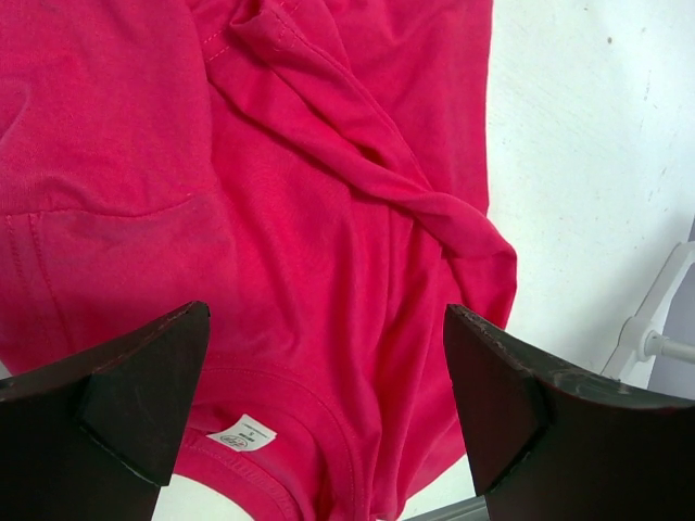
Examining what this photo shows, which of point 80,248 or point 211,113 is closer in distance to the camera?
point 80,248

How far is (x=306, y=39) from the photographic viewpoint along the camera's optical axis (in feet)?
0.641

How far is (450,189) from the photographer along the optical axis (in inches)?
11.64

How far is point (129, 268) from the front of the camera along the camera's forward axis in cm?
19.9

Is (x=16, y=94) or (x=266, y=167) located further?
(x=266, y=167)

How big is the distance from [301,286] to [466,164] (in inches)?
6.04

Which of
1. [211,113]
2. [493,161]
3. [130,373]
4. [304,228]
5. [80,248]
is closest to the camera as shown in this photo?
[130,373]

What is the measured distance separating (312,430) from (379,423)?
0.047 meters

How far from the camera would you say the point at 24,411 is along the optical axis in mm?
65

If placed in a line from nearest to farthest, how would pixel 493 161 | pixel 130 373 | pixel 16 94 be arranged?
pixel 130 373 < pixel 16 94 < pixel 493 161

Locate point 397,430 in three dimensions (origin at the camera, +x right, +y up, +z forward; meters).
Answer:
(0.040, -0.114, 0.292)

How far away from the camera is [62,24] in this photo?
165mm

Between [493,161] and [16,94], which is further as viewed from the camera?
[493,161]

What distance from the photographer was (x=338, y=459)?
11.31 inches

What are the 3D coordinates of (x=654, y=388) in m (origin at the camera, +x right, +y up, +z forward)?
(0.537, -0.211, 0.719)

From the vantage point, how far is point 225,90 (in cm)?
20.1

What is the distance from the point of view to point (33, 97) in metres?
0.161

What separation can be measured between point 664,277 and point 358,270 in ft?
1.890

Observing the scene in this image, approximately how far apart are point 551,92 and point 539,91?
0.062 feet

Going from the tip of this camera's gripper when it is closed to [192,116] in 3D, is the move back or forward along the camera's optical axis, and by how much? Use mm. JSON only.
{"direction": "forward", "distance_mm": 31}

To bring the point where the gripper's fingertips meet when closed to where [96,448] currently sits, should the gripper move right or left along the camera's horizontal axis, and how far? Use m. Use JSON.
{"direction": "left", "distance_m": 0.043}

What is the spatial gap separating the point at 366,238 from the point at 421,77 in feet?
0.336

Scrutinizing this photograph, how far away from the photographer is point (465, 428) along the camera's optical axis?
12.3 cm

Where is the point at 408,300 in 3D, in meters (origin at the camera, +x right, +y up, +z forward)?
(0.049, -0.025, 0.302)

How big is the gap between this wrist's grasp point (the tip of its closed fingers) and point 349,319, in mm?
127

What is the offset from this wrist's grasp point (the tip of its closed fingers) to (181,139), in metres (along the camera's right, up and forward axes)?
(-0.061, 0.070, 0.031)

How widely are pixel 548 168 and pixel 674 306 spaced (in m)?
0.508
